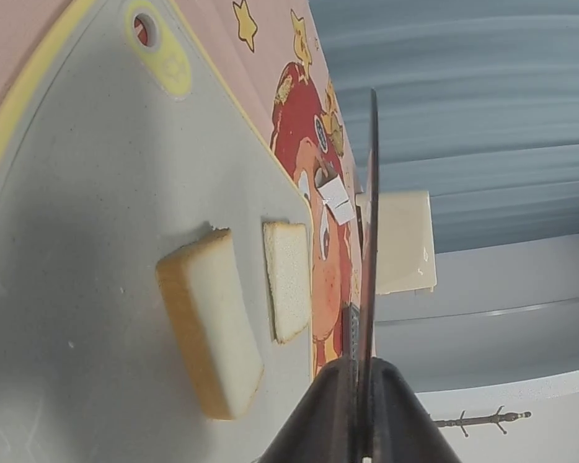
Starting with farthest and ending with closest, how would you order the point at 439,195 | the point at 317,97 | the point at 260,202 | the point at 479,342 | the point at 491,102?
the point at 479,342
the point at 439,195
the point at 491,102
the point at 317,97
the point at 260,202

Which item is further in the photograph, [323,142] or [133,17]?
[323,142]

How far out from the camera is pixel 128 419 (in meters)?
0.09

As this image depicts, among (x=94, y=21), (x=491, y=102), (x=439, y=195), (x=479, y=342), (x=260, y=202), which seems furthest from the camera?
(x=479, y=342)

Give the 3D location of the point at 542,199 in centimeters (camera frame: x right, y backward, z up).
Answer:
(169.4, -175.2, 18.9)

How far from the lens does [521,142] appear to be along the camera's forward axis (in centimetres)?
127.9

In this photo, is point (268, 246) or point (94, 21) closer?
point (94, 21)

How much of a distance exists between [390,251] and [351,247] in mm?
137

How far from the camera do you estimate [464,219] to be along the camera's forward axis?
6.910ft

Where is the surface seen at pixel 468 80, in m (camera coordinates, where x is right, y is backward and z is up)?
(0.661, -1.005, 0.564)

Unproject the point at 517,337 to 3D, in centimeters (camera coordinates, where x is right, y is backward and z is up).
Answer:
(190.7, -229.2, -96.9)

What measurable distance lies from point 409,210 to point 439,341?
7.798ft

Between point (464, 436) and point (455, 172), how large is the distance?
83.41 inches

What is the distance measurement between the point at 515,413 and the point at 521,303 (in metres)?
0.95

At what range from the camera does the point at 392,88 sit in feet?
3.61

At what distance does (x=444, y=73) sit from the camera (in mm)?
995

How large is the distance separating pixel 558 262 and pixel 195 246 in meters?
3.33

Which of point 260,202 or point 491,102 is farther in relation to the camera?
point 491,102

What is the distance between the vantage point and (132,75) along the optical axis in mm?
101

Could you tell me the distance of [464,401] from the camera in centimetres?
141.6

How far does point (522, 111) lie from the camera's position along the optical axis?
43.01 inches

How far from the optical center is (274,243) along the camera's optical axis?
0.658 ft

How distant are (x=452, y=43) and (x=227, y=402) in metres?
1.17
